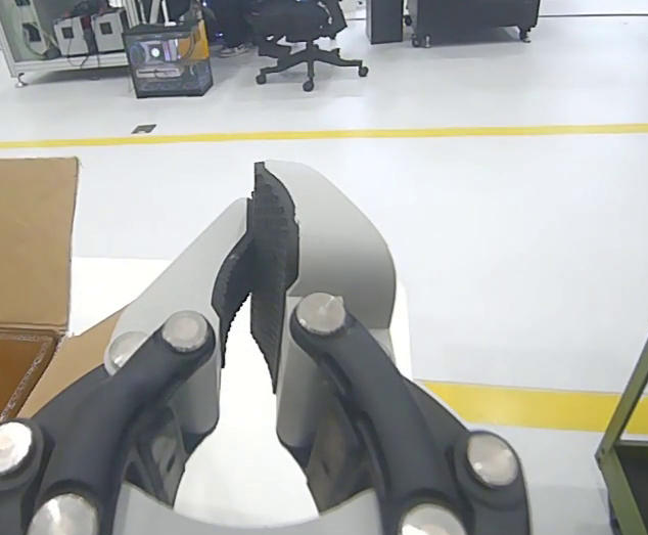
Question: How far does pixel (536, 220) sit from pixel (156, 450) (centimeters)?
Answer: The direct distance between pixel (156, 450) and pixel (536, 220) works out to 182.1 centimeters.

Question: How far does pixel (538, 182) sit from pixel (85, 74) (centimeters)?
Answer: The direct distance between pixel (85, 74) and pixel (538, 182) works out to 317.2 centimeters.

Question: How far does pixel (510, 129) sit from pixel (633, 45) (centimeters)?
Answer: The direct distance between pixel (633, 45) and pixel (510, 129) works out to 155.2 centimeters.

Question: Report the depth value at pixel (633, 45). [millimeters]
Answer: In camera coordinates, pixel (633, 45) has a depth of 3062 millimeters.

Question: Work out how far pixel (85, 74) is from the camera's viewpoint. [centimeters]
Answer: Looking through the camera, pixel (85, 74) is about 336.3 centimeters away.

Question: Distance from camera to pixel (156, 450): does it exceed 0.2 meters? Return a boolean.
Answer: False

